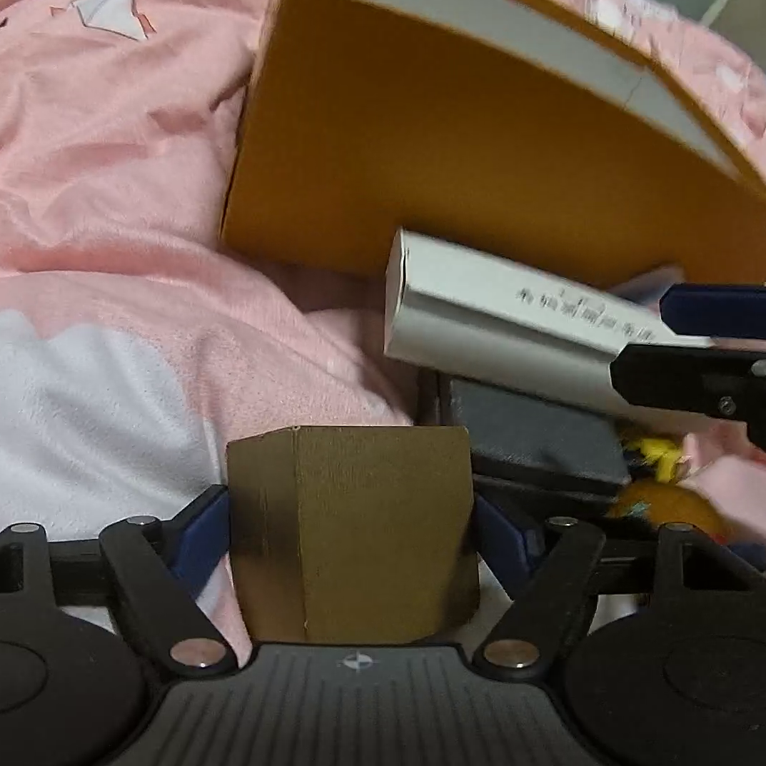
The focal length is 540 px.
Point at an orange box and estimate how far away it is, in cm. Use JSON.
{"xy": [462, 143], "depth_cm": 18.2}
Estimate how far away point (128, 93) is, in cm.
25.1
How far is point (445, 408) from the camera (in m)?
0.182
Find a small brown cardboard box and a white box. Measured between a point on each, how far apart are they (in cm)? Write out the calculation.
Small brown cardboard box: at (355, 528), depth ≈ 11.5 cm
White box: at (497, 315), depth ≈ 17.2 cm
Difference in the image plane ≈ 7.1 cm
Depth difference = 17.2 - 11.5 = 5.7 cm
Distance = √(difference in the image plane² + depth difference²) = √(7.1² + 5.7²) = 9.1 cm
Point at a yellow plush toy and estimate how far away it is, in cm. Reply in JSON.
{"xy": [662, 501], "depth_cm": 18.7}
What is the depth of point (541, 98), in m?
0.162
